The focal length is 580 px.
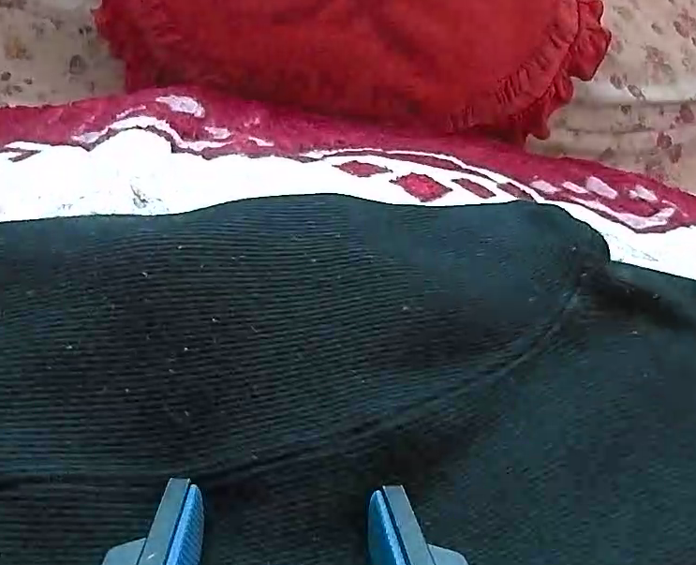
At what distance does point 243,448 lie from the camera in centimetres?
11.7

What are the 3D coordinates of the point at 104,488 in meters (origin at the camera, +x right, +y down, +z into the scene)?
(-0.049, 0.041, 0.103)

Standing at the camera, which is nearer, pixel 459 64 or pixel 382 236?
pixel 382 236

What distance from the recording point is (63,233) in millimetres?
146

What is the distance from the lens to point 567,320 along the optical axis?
0.162 meters

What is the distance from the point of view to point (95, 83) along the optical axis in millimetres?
455

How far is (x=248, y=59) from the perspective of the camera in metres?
0.391

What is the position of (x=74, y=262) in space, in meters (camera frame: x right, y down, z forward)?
(-0.070, -0.007, 0.137)

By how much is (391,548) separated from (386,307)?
66 mm

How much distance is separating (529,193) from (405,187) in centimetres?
8.3

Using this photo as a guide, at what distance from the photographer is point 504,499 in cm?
11.9

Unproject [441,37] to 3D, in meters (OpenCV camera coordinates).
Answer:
(0.074, -0.188, 0.409)

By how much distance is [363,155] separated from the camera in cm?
29.4

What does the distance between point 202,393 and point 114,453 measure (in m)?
0.024

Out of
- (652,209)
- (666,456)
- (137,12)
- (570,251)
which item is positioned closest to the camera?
(666,456)

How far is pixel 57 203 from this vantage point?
210mm

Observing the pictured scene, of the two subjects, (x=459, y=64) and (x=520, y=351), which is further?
(x=459, y=64)

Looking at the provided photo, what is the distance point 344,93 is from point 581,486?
347 mm

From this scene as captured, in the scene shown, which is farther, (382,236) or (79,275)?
(382,236)

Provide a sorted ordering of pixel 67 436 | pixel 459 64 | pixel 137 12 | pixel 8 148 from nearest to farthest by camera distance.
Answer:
pixel 67 436, pixel 8 148, pixel 137 12, pixel 459 64

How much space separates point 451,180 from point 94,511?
0.233 m

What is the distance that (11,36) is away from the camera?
1.404 feet
